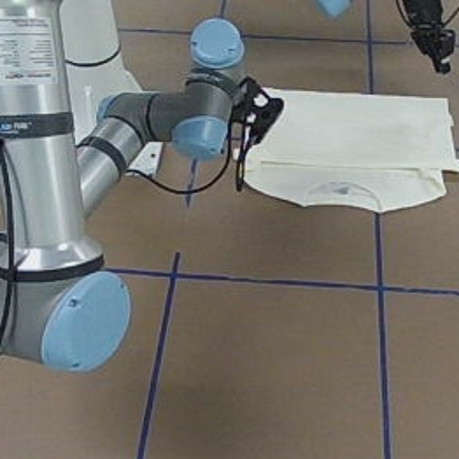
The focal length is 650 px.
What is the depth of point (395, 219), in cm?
133.6
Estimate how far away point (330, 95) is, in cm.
155.1
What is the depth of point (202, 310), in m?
1.207
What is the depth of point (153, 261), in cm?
127.4
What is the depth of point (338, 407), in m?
1.090
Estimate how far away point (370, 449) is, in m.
1.052
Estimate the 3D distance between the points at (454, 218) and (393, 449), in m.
0.539
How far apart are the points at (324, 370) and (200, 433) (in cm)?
24.3
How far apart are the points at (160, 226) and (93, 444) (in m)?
0.474
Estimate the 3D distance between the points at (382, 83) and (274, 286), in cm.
67.9
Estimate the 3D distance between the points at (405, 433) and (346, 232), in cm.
44.1
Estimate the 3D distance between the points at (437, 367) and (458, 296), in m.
0.163
